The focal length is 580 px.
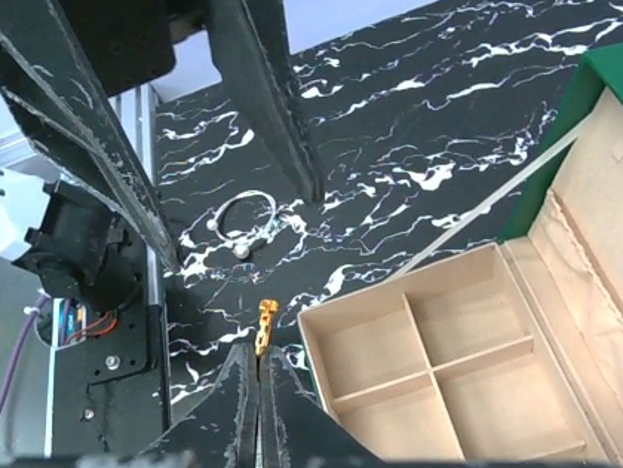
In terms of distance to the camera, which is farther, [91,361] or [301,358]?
[91,361]

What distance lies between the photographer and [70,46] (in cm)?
14.7

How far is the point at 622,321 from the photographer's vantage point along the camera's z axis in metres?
0.357

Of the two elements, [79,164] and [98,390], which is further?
[98,390]

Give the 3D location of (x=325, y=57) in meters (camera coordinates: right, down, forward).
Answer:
(0.015, -0.207, 0.705)

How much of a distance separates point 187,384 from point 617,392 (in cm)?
34.9

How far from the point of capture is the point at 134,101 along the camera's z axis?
0.760m

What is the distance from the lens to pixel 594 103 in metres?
0.352

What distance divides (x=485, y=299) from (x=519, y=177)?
136 millimetres

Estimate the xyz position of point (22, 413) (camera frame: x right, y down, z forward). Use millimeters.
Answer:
(-295, 183, 559)

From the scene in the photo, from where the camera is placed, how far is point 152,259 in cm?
61.3

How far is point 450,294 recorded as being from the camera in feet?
1.644

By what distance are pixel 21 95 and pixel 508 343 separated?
14.81 inches

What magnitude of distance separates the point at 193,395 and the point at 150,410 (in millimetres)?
43

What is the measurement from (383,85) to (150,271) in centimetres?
32.2

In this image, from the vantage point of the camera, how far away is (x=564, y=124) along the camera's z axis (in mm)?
364

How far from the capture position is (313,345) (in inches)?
18.92

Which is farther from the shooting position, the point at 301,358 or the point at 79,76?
the point at 301,358

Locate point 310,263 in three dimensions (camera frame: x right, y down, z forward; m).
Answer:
(-0.002, 0.029, 0.563)

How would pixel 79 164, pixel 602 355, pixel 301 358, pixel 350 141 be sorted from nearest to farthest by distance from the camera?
pixel 79 164 → pixel 602 355 → pixel 301 358 → pixel 350 141

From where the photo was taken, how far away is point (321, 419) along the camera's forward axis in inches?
3.66

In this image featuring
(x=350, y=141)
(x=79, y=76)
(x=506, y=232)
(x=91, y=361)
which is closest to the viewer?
(x=79, y=76)

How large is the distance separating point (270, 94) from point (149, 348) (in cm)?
43.7
